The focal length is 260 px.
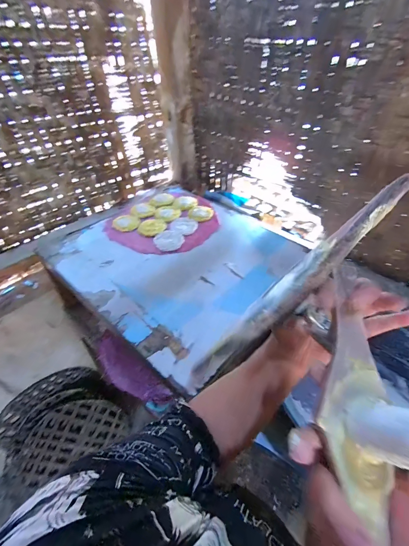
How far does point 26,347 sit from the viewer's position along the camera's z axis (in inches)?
37.63

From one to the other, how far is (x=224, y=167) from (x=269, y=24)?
0.470m

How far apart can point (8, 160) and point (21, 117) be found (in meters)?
0.129

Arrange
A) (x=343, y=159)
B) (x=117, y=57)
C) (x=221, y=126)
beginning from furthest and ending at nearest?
(x=221, y=126), (x=117, y=57), (x=343, y=159)

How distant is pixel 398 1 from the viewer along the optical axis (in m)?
0.523

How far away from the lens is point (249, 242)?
76.4 cm

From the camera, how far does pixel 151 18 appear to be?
844 millimetres

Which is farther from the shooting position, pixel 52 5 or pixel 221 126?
pixel 221 126

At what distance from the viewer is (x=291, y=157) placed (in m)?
0.874

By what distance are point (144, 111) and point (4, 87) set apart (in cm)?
44.0

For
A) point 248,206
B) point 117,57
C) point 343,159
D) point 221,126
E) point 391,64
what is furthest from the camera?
point 248,206

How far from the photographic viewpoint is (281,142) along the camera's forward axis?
876mm

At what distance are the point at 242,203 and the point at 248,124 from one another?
0.331 m

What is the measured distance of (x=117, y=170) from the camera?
103.7 centimetres

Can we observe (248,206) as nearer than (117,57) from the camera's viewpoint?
No

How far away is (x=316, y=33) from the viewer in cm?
64.4

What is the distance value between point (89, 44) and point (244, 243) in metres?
0.764

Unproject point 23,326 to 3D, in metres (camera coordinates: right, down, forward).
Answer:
(-0.630, 0.186, 0.906)

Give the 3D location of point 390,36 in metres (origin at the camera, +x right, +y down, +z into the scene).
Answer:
(0.399, -0.506, 0.559)

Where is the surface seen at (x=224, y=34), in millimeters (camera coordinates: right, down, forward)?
(63, -743, 813)

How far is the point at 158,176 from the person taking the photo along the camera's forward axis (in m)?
1.180

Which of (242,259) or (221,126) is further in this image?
(221,126)

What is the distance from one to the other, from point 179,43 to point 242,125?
0.324 metres
